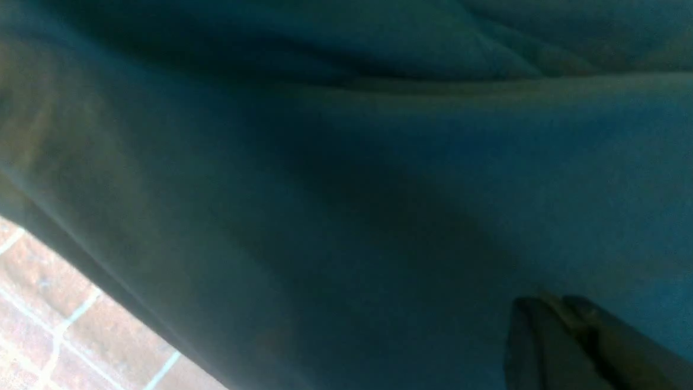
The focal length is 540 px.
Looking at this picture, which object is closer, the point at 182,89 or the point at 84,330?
the point at 182,89

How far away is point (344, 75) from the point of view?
0.210 meters

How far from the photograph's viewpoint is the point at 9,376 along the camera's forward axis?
0.884 feet

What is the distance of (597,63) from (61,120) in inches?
8.32

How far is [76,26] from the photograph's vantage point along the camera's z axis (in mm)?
215

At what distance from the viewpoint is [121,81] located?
21.3 cm

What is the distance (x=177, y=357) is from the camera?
0.250 metres

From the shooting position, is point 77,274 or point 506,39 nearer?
point 506,39

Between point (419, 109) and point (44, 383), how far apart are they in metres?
0.225

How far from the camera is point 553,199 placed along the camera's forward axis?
0.201 meters

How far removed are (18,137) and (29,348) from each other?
0.109 metres

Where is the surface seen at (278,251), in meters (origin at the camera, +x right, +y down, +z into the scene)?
(-0.027, 0.023, 0.214)

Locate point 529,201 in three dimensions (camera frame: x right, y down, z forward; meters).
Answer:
(0.069, 0.002, 0.203)

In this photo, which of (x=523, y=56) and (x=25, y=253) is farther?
(x=25, y=253)

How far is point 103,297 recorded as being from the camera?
0.254 meters

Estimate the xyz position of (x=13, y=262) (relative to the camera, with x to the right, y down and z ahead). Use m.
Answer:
(-0.160, 0.033, 0.261)

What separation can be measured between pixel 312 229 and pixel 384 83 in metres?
0.063

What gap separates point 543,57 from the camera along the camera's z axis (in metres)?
0.202

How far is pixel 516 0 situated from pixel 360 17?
0.057 meters

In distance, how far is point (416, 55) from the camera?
0.667 feet

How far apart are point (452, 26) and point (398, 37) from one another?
0.020m
